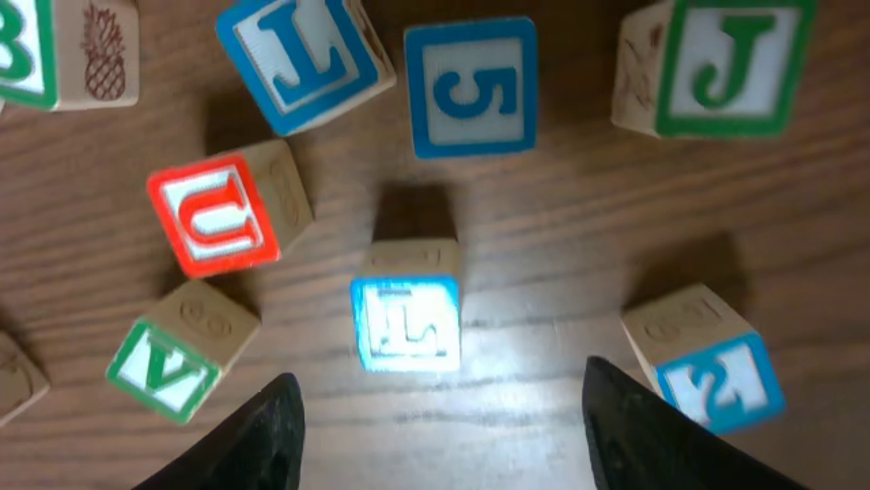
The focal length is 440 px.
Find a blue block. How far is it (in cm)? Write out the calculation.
Location: (472, 59)
Edges: (410, 93), (537, 83)
Size in pixels = √((537 - 410)² + (93 - 83)²) = 127 px
Physical size ≈ 2.9 cm
Distance from the camera = focal length · physical size / size in pixels = 440 · 2.9 / 127 = 10.0 cm
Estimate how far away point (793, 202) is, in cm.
13.7
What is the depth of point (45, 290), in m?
0.166
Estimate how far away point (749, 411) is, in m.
0.127
